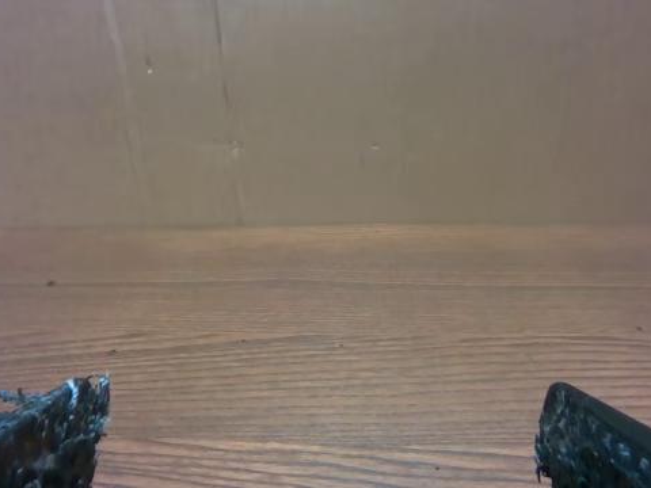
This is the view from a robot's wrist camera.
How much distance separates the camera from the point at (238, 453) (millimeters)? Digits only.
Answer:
297
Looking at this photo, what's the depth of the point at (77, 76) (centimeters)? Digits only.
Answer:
58.1
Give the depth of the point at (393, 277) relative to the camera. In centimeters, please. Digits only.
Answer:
49.6
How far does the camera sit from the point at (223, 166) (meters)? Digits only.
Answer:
0.617
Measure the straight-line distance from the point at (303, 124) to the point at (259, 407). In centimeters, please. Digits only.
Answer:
37.8
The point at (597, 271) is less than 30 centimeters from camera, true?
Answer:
No
